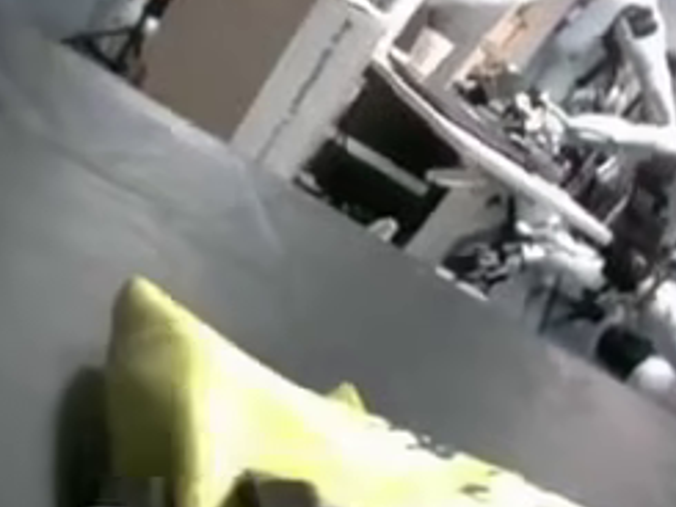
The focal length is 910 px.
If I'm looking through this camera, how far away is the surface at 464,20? about 2.61 m
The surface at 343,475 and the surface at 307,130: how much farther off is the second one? about 1.02 m
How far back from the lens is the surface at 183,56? about 1.60 m
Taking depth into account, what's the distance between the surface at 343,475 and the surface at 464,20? about 2.47 m
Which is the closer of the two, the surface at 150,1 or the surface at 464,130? the surface at 464,130
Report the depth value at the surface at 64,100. about 0.48 m
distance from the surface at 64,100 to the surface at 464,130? about 1.18 m
